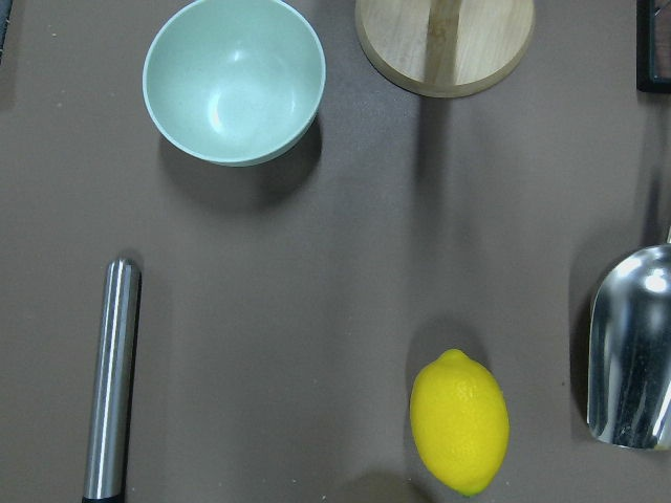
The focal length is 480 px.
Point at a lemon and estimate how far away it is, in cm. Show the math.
Pixel: (459, 424)
Endpoints: (414, 438), (505, 407)
Apparent size = sqrt((505 - 414)**2 + (438 - 407)**2) = 96 px
Actual size ~ 6.2 cm
Distance = focal length * actual size / apparent size = 480 * 6.2 / 96 = 31.0 cm
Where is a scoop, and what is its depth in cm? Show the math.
Pixel: (630, 330)
Endpoints: (629, 256), (629, 446)
Apparent size = 446 - 256 = 190 px
Actual size ~ 14.0 cm
Distance = focal length * actual size / apparent size = 480 * 14.0 / 190 = 35.4 cm
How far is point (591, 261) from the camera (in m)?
0.378
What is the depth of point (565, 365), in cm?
36.6
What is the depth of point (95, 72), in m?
0.420
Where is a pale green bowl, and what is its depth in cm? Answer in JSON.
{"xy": [234, 75], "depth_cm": 40.7}
